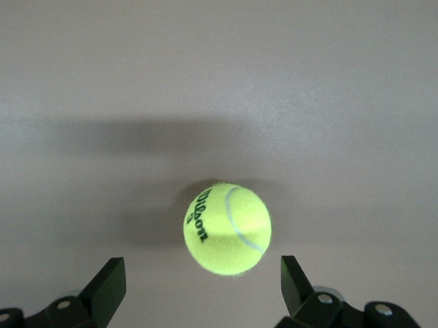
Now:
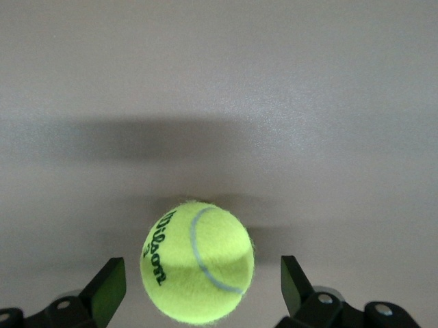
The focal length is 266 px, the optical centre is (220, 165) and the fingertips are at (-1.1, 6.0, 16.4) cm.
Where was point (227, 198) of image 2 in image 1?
[248, 182]
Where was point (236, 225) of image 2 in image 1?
[258, 200]
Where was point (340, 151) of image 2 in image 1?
[340, 145]
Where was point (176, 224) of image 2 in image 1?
[214, 198]
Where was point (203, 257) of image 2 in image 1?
[236, 222]
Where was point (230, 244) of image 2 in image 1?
[255, 213]
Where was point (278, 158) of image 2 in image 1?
[290, 151]
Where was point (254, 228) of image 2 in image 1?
[270, 208]
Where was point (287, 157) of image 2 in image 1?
[297, 150]
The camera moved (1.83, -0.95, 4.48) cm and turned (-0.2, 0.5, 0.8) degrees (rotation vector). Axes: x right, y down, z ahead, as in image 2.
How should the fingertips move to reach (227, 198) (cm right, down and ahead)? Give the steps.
In image 1: (248, 182)
Lens distortion: small
Corrected for the turn = (248, 182) rotated by (0.2, -0.5, -0.8) degrees = (246, 181)
Parallax in x = 246 - 227 = 19 px
Pixels from centre = 246 - 220 = 26 px
Depth = (focal length * move right - pixels from centre * move ahead) / parallax = (266 * 1.83 - 26 * 4.48) / 19 = (486.78 - 116.48) / 19 = 370.3 / 19 = 19.5 cm
Right of the camera = (x - centre x) * depth / focal length = (227 - 220) * 19.5 / 266 = 0.5 cm
Down from the camera = (y - centre y) * depth / focal length = (198 - 165) * 19.5 / 266 = 2.4 cm
Offset = (right, down, depth) - fingertips = (0.5, 2.4, 19.5) - (-1.1, 6.0, 16.4) = (1.6, -3.6, 3.1) cm
Would closing now pinch that exact spot? no
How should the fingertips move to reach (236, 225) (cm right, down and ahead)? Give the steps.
In image 1: (258, 200)
Lens distortion: small
Corrected for the turn = (258, 200) rotated by (0.2, -0.5, -0.8) degrees = (256, 198)
Parallax in y = 198 - 225 = -27 px
Pixels from centre = 198 - 165 = 33 px
Depth = (focal length * move down - pixels from centre * move ahead) / parallax = (266 * (-0.95) - 33 * 4.48) / (-27) = (-252.7 - 147.84) / (-27) = -400.54 / (-27) = 14.8 cm
Right of the camera = (x - centre x) * depth / focal length = (236 - 220) * 14.8 / 266 = 0.9 cm
Down from the camera = (y - centre y) * depth / focal length = (225 - 165) * 14.8 / 266 = 3.3 cm
Offset = (right, down, depth) - fingertips = (0.9, 3.3, 14.8) - (-1.1, 6.0, 16.4) = (2.0, -2.7, -1.6) cm
Would closing now pinch that exact spot? no
